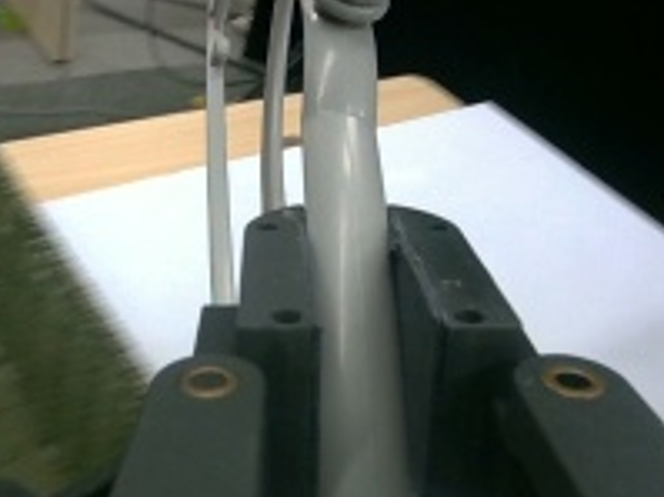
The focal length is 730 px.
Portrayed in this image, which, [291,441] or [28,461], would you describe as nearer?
[291,441]

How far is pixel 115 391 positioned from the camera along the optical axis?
272 mm

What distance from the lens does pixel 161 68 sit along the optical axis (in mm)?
1919

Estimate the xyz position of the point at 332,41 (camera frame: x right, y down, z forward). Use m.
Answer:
(0.000, -0.037, 0.128)

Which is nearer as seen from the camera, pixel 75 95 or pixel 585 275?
pixel 585 275

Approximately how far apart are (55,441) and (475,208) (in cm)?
40.2

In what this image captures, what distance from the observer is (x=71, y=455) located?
32.7 centimetres

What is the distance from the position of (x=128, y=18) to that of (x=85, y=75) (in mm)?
370

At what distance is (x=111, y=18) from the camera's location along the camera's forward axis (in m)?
2.045

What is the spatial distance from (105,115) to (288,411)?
68.24 inches

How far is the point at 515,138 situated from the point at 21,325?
54.6 centimetres

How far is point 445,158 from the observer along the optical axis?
673 mm

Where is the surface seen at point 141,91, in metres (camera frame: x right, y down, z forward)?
(-0.487, -0.401, 1.808)

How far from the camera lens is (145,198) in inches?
20.01

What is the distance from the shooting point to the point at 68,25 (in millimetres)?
1743

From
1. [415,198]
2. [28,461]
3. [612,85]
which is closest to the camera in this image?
[28,461]

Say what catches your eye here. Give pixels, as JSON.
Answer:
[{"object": "grey hanger", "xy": [345, 151]}]

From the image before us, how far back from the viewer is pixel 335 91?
12.2 centimetres
